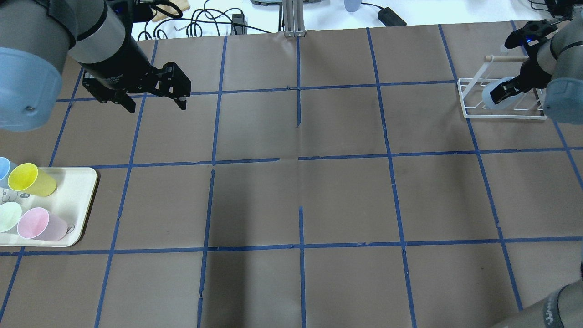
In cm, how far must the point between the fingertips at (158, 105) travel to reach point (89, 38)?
21.2
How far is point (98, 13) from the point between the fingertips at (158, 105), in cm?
22.3
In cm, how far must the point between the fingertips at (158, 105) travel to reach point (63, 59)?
26.7
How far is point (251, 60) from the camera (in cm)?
103.9
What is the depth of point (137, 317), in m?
0.741
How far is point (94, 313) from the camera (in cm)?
74.5
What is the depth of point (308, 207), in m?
0.827
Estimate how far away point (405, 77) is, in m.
0.980
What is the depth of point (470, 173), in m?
0.837
